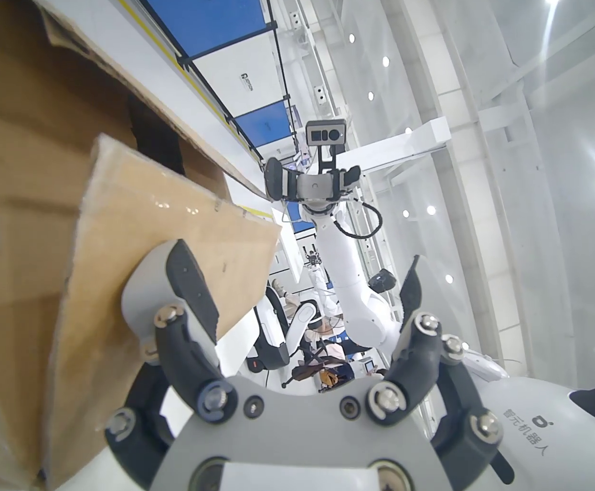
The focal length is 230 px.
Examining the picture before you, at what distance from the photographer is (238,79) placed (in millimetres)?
2965

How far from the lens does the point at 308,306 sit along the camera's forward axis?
2.089m

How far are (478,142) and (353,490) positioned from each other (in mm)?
5895

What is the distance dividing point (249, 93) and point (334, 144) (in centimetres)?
363.8

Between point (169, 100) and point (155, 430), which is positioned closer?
point (155, 430)

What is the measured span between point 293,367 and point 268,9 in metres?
3.995

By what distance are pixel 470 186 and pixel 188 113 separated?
506.3 centimetres

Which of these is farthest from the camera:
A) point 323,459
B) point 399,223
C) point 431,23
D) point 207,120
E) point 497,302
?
point 399,223

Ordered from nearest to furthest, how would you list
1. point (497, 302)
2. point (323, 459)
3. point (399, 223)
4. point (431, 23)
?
point (323, 459)
point (431, 23)
point (497, 302)
point (399, 223)

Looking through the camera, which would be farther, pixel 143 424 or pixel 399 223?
pixel 399 223

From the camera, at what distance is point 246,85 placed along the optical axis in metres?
3.108

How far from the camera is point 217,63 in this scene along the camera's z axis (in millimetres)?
2643

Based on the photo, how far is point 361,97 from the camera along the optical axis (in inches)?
238.33

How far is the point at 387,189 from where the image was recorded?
6.583m

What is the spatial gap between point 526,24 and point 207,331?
5.527 m

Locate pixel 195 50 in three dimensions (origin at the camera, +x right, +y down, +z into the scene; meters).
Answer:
(-1.129, -2.138, 2.405)

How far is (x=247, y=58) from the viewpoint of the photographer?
2653 millimetres

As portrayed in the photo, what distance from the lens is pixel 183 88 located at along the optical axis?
250.7cm

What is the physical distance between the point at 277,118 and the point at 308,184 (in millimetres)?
4303

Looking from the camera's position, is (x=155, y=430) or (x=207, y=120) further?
(x=207, y=120)

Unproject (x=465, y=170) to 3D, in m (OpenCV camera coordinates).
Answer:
(3.347, -1.499, 4.360)

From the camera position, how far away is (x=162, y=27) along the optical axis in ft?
6.822

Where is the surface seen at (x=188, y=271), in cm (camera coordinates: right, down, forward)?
(-4.7, 1.1, 9.9)
